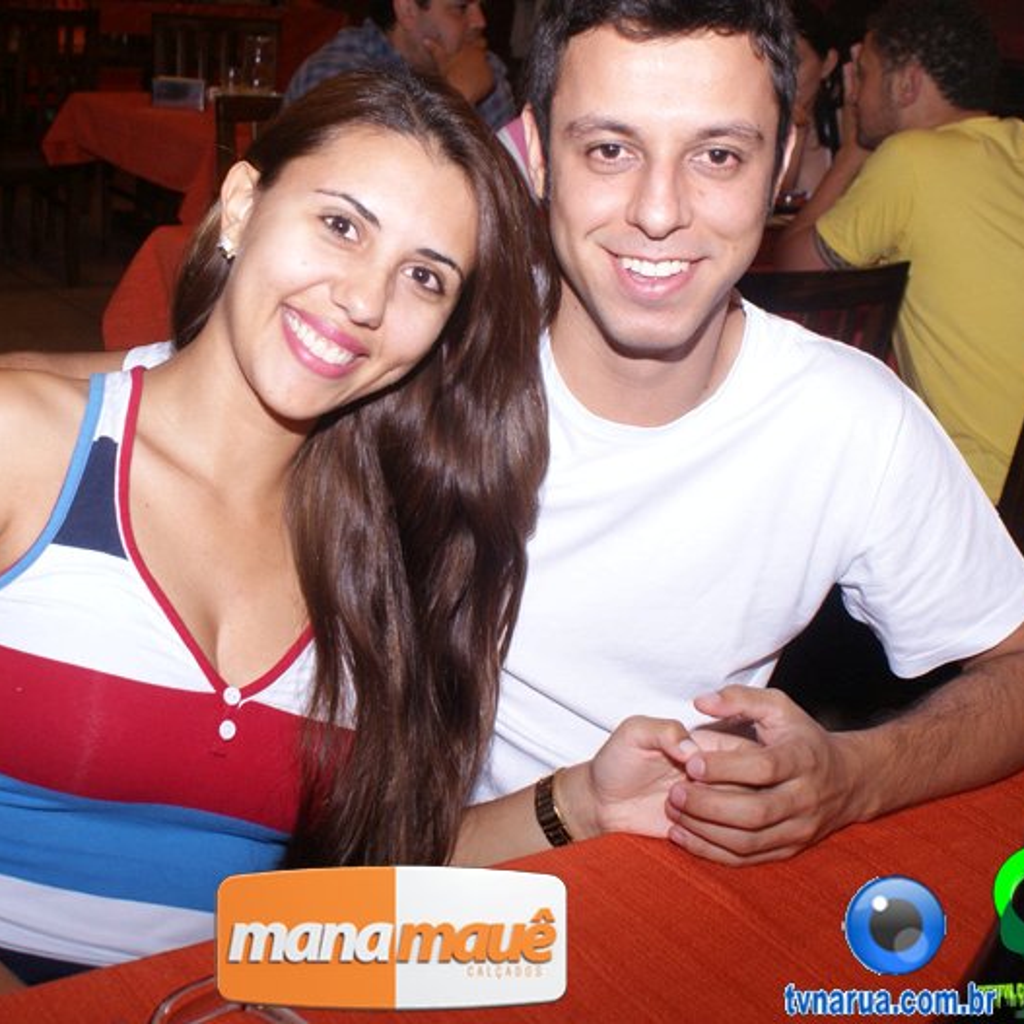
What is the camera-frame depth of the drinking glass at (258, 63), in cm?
460.0
